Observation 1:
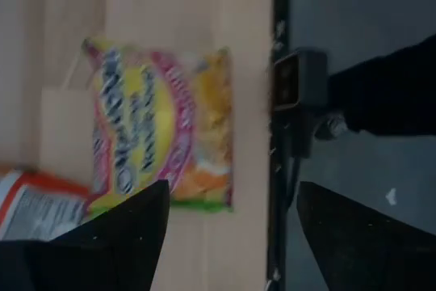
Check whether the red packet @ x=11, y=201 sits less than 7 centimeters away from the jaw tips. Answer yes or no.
No
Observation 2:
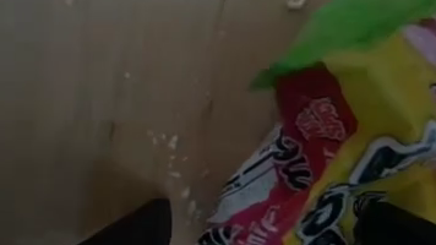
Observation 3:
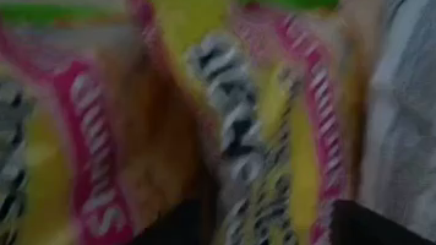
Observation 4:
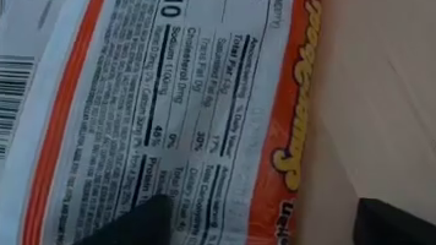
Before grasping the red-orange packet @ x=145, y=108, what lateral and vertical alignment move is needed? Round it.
3 centimeters to the left, then 3 centimeters up
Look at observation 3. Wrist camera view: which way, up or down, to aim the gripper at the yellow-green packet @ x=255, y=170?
Up
